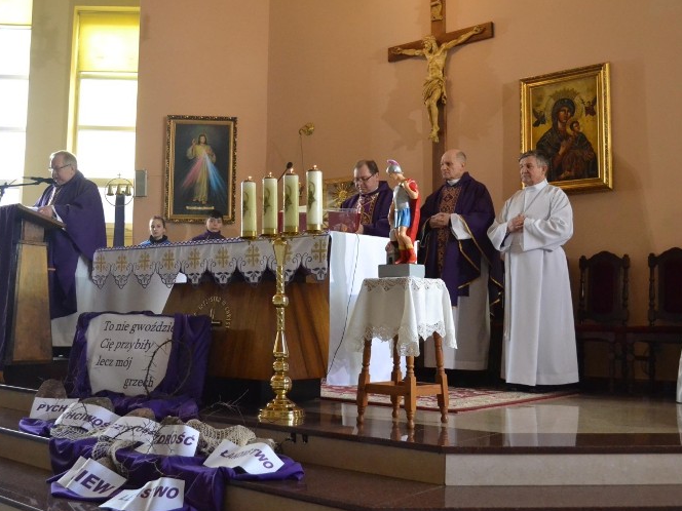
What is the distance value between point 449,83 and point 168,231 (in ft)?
12.2

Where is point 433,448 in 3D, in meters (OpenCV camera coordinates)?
(0.41, 0.86, 3.49)

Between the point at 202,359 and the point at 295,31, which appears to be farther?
the point at 295,31

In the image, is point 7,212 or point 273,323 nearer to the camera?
point 273,323

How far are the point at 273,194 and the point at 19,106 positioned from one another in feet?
30.8

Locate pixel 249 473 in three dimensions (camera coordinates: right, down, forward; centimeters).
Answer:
(-41, 97, 349)

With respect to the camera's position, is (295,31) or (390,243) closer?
(390,243)

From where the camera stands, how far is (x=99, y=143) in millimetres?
12143

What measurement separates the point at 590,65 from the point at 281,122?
3867 mm

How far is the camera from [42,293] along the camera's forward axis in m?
6.14

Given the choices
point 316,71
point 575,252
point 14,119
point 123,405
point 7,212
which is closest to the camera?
point 123,405

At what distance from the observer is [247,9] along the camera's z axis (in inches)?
389

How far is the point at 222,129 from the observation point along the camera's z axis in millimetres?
9613

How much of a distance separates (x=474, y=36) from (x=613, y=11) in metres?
1.40

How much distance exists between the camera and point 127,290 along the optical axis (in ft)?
20.4

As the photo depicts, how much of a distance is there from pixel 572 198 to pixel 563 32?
160 cm

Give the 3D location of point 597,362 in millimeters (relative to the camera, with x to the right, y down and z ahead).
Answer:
(2288, 960, 7125)

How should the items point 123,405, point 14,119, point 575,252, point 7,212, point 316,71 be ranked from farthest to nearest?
point 14,119, point 316,71, point 575,252, point 7,212, point 123,405

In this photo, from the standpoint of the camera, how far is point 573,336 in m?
6.28

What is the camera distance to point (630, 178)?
23.1 ft

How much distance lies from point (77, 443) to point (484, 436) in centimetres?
210

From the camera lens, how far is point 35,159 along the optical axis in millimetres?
11778

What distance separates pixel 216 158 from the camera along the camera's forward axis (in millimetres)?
9571
